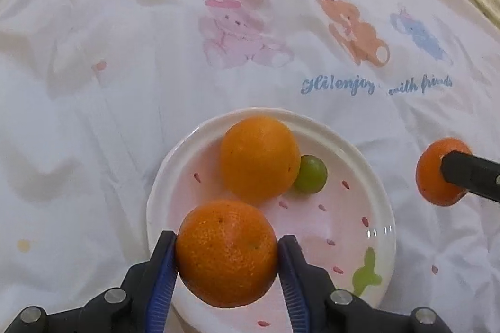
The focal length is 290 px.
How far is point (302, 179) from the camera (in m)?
0.229
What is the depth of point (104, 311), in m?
0.067
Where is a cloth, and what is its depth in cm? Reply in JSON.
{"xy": [59, 129], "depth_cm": 20.9}
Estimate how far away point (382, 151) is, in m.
0.264
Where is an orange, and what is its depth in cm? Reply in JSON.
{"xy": [227, 253], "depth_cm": 9.7}
